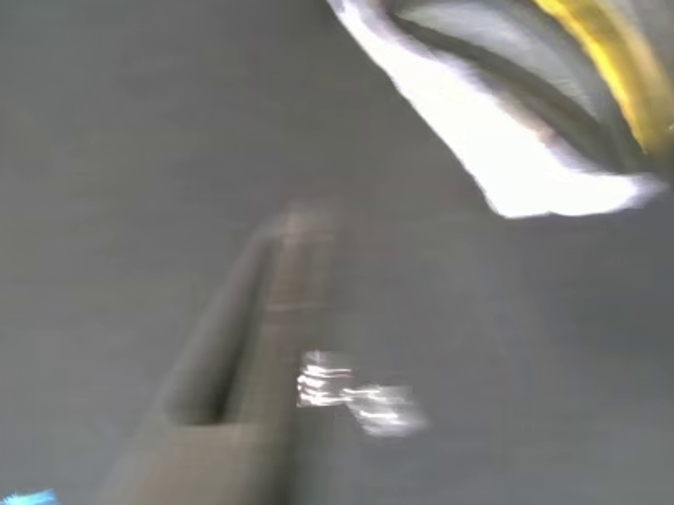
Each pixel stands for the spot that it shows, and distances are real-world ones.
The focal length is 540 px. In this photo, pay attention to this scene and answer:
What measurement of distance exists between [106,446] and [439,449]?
0.175 metres

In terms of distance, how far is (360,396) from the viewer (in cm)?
28.2

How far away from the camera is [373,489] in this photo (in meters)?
0.291

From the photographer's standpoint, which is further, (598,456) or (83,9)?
(598,456)

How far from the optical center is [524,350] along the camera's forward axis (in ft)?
0.949

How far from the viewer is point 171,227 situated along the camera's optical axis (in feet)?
0.849

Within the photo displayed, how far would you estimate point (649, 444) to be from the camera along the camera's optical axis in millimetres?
302

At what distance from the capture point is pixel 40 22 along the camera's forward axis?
0.238 m

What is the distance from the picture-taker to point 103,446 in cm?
27.0

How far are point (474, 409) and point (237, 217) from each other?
0.519 ft

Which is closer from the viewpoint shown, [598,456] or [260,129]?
[260,129]

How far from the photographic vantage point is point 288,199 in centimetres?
26.3

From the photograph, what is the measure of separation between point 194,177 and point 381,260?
10.2cm

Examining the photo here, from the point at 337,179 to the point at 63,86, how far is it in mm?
141

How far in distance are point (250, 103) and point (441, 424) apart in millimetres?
191

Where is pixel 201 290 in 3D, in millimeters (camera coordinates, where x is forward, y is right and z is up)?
(265, -69, -19)

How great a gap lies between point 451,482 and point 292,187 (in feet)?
0.581

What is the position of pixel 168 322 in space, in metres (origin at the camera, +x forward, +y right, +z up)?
(0.265, -0.086, -0.036)

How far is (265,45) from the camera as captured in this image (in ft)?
0.822

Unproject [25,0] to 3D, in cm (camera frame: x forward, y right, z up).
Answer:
(23.6, -14.9, 12.1)
